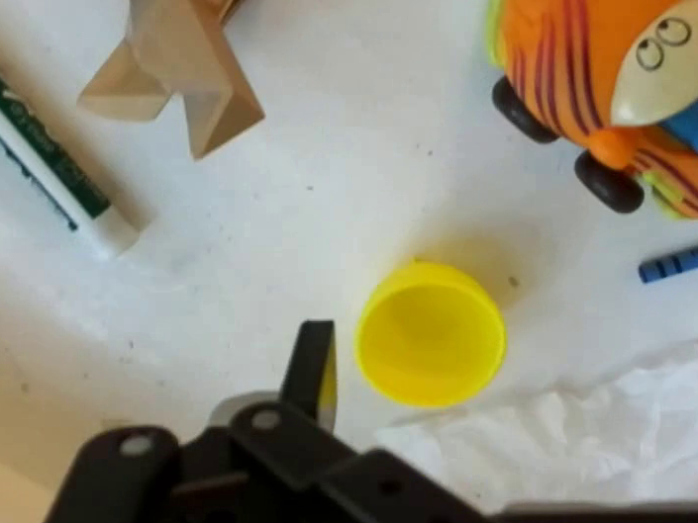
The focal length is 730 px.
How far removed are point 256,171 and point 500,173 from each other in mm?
96

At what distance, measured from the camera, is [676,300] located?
0.305 meters

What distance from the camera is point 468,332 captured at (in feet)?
0.973

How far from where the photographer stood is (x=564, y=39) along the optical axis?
0.686ft

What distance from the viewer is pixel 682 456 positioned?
1.076 ft

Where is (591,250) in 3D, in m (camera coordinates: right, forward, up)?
(0.101, 0.297, 0.005)

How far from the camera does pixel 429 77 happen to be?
269 mm

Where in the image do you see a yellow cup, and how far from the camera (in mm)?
(430,344), 308 mm

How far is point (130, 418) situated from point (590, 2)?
0.267 meters

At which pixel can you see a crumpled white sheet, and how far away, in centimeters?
[601, 443], 32.6 centimeters

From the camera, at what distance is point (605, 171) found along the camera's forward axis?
0.255 meters

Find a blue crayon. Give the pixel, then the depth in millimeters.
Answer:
(680,264), 292 millimeters

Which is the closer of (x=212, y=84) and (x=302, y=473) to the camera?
(x=302, y=473)

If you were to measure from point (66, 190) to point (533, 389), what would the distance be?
213 mm

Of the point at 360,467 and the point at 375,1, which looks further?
the point at 375,1

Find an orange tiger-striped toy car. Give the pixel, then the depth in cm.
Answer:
(551, 8), 20.9 cm

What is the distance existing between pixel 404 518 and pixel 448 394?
0.209m

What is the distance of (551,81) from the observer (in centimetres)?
21.5

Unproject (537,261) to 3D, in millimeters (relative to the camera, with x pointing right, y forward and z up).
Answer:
(79, 300, 0)

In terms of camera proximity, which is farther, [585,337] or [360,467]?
[585,337]

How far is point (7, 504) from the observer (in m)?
0.352
